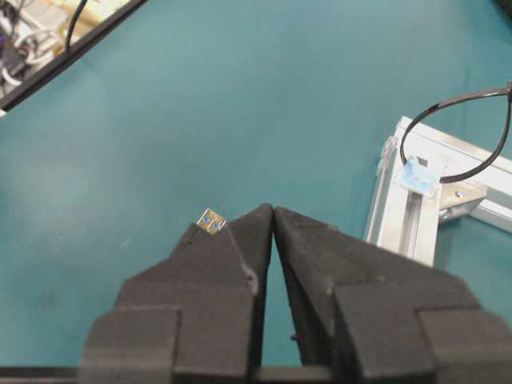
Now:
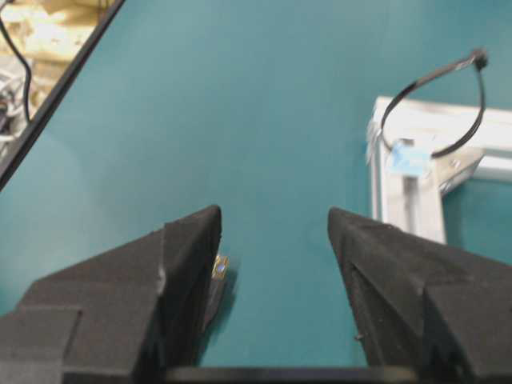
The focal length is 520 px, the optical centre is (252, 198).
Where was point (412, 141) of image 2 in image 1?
[426, 162]
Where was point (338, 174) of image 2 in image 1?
[347, 178]
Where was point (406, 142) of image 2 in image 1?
[420, 161]
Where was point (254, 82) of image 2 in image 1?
[289, 74]
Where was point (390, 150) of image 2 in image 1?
[405, 163]
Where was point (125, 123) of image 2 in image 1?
[158, 76]
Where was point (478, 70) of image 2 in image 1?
[509, 102]
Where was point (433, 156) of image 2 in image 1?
[441, 180]
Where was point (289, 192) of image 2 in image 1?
[297, 180]
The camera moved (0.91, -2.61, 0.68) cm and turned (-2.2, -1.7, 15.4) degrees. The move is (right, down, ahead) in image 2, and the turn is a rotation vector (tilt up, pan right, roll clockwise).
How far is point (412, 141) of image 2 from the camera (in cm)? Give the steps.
Match in image 1: (426, 162)
Lens distortion: small
With the camera's turn undone = (426, 162) rotated by (2.2, 1.7, -15.4) degrees = (425, 94)
Disparity in y = 94 - 141 = -47 px
Pixels from centre = 94 - 198 = -104 px
Depth = (focal length * move down - pixels from centre * move ahead) / disparity = (520 * (-2.61) - (-104) * 0.68) / (-47) = (-1357.2 - (-70.72)) / (-47) = -1286.48 / (-47) = 27.4 cm
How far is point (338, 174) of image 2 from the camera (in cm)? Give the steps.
Match in image 1: (347, 178)
Lens distortion: small
With the camera's turn undone = (347, 178) rotated by (2.2, 1.7, -15.4) degrees = (352, 131)
Disparity in y = 131 - 174 = -43 px
Pixels from centre = 131 - 198 = -67 px
Depth = (focal length * move down - pixels from centre * move ahead) / disparity = (520 * (-2.61) - (-67) * 0.68) / (-43) = (-1357.2 - (-45.56)) / (-43) = -1311.64 / (-43) = 30.5 cm
